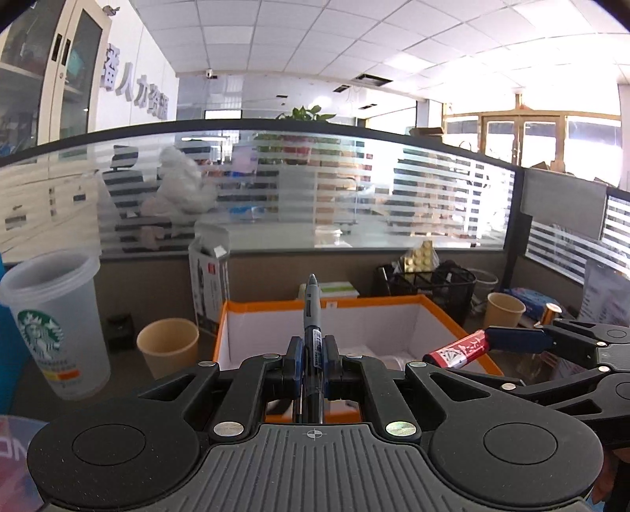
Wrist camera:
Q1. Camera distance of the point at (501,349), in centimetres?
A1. about 19.1 centimetres

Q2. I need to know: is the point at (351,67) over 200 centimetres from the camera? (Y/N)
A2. Y

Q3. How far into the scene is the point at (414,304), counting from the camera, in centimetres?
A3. about 41.8 centimetres

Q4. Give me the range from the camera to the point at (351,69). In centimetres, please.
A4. about 377.3 centimetres

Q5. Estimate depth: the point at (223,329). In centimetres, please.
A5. about 31.7 centimetres

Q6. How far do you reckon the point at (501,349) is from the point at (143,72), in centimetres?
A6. about 352.8 centimetres

